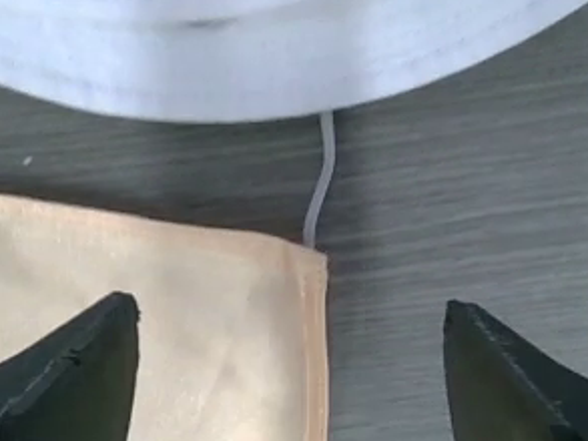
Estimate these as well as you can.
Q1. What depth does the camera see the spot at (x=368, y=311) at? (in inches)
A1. approx. 8.8 inches

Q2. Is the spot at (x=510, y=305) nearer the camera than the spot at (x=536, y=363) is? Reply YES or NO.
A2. NO

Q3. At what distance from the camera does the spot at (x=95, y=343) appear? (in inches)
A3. approx. 4.7 inches

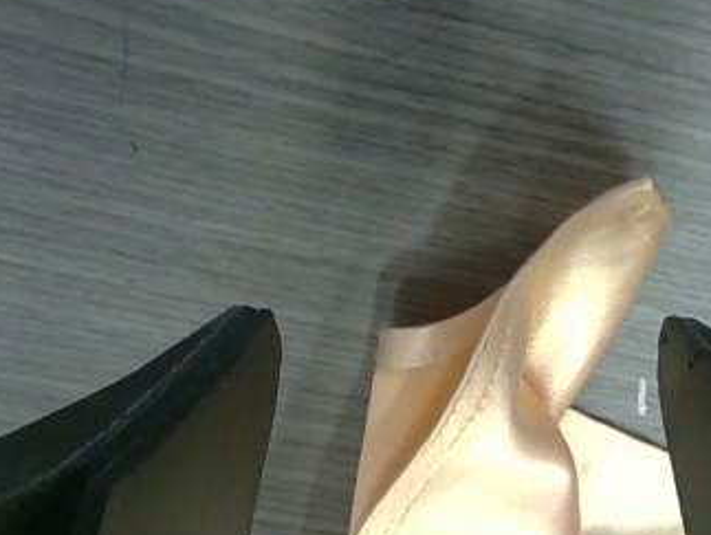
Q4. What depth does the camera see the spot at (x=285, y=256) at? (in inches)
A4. approx. 7.3 inches

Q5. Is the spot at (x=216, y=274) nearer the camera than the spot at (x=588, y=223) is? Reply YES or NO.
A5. NO

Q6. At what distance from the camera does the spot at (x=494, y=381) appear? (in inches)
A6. approx. 6.3 inches

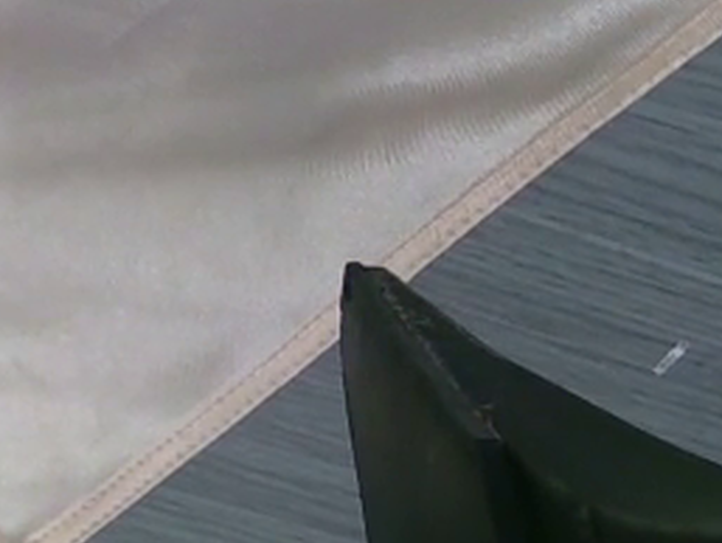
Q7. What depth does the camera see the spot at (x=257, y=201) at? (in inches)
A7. approx. 8.3 inches

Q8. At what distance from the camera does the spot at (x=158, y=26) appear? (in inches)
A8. approx. 7.5 inches

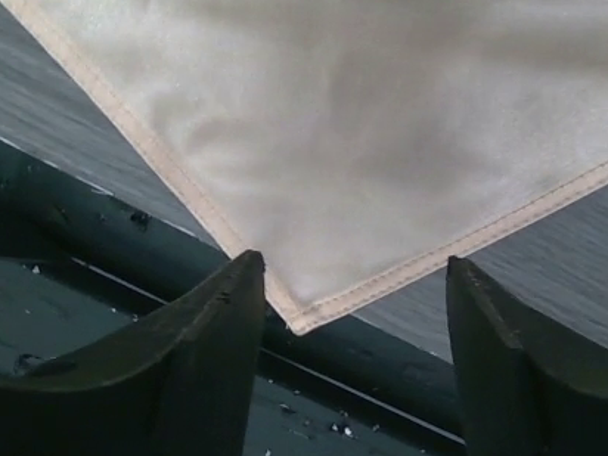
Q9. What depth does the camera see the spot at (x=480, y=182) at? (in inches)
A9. approx. 6.6 inches

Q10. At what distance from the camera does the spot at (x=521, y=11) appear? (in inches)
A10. approx. 5.6 inches

